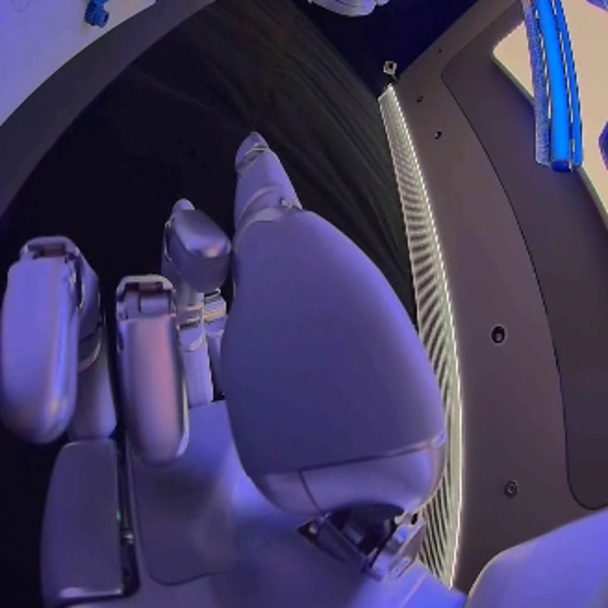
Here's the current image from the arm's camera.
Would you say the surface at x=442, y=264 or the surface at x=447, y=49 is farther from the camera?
The surface at x=447, y=49.

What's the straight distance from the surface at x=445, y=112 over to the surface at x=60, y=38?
2.50m.

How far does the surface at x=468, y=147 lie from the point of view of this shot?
1.56m.

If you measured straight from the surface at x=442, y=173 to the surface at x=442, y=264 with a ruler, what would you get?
0.62m.

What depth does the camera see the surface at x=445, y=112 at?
1.77m.

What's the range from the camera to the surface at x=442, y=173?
1.70m.

